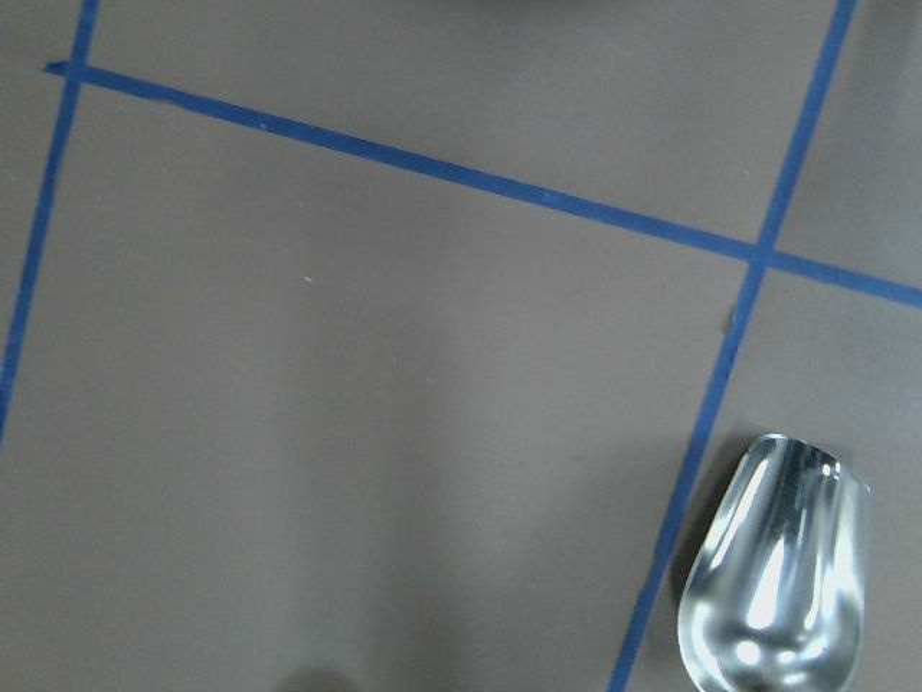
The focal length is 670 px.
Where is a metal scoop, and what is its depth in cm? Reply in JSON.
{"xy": [772, 597], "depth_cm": 36.2}
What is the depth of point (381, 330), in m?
0.384
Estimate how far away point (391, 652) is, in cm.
40.4
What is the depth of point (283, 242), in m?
0.382
